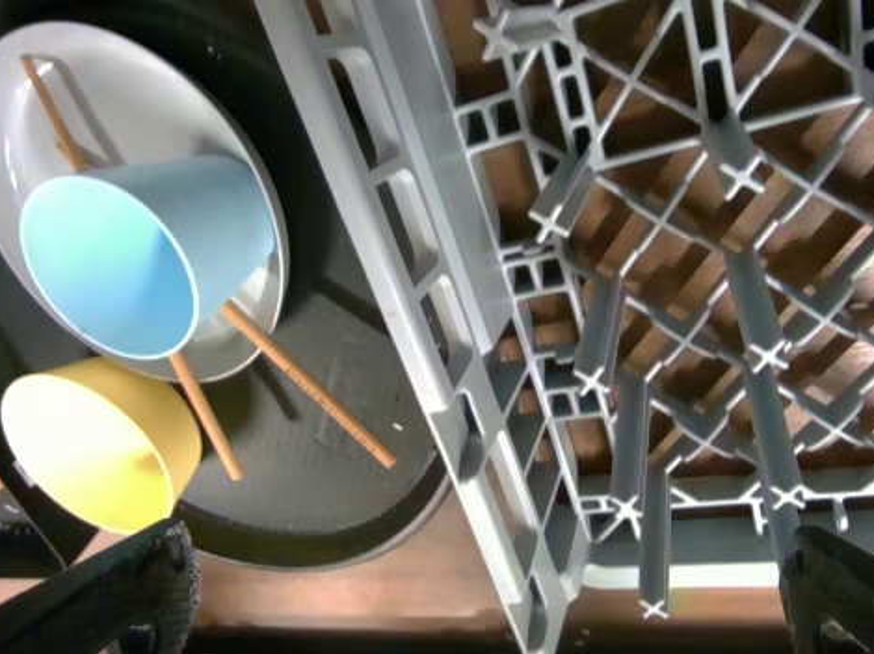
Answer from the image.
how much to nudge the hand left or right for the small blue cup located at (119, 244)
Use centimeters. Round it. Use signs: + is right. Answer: -16
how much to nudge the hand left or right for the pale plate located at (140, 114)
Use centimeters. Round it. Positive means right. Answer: -17
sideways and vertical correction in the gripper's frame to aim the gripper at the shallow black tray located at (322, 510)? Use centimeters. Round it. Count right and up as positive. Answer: (-11, -20)
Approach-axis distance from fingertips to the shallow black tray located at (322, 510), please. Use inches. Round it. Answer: 10
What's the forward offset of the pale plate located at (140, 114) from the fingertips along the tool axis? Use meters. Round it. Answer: 0.24
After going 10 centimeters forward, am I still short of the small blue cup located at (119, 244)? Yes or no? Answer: Yes
